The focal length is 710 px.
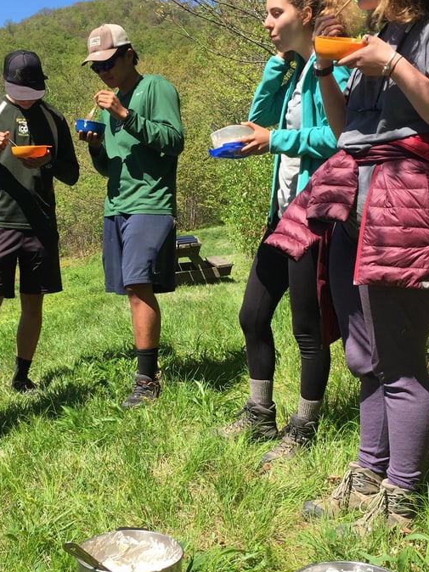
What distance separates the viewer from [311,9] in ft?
9.69

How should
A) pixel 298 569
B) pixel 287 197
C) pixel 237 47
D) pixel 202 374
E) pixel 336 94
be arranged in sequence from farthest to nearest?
pixel 237 47
pixel 202 374
pixel 287 197
pixel 336 94
pixel 298 569

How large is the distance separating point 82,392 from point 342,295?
2113mm

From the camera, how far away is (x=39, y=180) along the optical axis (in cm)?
454

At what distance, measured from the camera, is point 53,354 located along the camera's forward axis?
568 centimetres

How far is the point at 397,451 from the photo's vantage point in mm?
2391

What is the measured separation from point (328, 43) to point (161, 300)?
278 inches

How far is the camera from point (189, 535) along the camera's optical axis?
2.50 meters

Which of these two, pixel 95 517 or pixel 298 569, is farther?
pixel 95 517

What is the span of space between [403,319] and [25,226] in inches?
114

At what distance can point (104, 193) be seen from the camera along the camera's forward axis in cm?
2642

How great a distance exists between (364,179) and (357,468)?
3.45 ft

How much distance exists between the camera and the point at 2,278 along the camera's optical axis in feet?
14.8

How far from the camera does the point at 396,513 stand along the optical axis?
2391 millimetres

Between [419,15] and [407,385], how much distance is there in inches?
46.1

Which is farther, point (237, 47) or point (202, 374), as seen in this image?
point (237, 47)

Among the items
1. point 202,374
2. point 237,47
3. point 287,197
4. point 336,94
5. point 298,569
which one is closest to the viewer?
point 298,569

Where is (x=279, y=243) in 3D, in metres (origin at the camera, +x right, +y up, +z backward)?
(0.26, 0.17, -2.83)

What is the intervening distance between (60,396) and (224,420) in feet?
3.77

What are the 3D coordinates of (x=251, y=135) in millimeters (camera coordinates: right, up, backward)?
(151, 625, -2984)

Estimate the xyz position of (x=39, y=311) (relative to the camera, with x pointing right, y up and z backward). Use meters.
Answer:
(-1.15, -0.17, -4.61)

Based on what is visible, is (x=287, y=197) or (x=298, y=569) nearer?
(x=298, y=569)

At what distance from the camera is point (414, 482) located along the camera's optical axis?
240 cm
